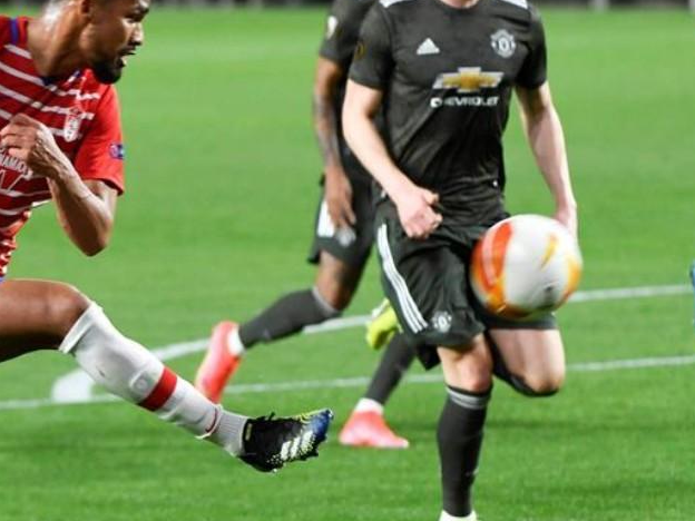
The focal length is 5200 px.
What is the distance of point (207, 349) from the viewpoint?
24.0 m

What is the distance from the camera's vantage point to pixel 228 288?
92.4 feet

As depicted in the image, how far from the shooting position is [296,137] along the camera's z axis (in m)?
43.5

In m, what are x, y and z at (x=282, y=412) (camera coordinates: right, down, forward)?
(-0.27, 0.63, 21.57)

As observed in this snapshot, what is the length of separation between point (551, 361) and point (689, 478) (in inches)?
105

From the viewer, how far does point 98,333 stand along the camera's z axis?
1286cm

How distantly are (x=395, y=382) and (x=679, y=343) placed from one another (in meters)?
4.54

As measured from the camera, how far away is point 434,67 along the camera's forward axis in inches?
643

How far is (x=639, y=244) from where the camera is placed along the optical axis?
3140 centimetres

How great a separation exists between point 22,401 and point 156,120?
23.7 m

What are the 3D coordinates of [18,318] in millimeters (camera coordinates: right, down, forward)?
(-816, 145, 12867)

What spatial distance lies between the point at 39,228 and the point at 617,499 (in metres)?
15.8

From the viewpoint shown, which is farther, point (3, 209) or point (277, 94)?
point (277, 94)

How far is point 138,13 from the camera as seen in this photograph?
13.0 meters

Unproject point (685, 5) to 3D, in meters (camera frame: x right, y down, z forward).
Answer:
(4.56, -3.45, 70.24)

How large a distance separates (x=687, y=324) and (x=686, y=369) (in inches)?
94.7

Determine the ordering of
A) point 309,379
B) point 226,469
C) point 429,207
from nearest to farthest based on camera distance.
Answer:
point 429,207
point 226,469
point 309,379

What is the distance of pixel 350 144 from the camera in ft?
54.0

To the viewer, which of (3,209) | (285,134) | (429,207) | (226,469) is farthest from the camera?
(285,134)

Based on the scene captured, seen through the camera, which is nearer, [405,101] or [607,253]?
[405,101]

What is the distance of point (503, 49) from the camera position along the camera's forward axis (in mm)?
16295

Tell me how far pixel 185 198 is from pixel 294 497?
58.4 feet

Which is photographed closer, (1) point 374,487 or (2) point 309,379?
(1) point 374,487
